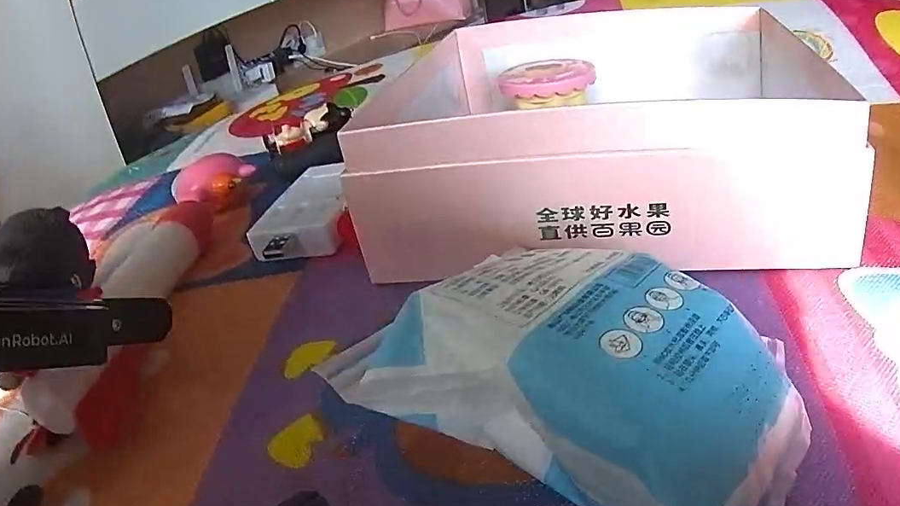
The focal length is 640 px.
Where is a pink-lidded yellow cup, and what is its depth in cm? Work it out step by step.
Pixel: (543, 84)
Edge pixels: (498, 87), (595, 80)
Apparent size = sqrt((595 - 498)^2 + (87 - 80)^2) = 97 px
Real size ≈ 5.2 cm
Distance from the camera = focal length * real size / apparent size = 640 * 5.2 / 97 = 34.3 cm
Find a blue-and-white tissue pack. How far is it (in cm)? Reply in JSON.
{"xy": [614, 376], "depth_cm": 11.6}
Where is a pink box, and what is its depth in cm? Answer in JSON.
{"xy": [719, 146], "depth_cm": 20.3}
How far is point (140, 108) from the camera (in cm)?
132.8
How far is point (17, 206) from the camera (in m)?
0.886
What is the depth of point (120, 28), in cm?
101.1
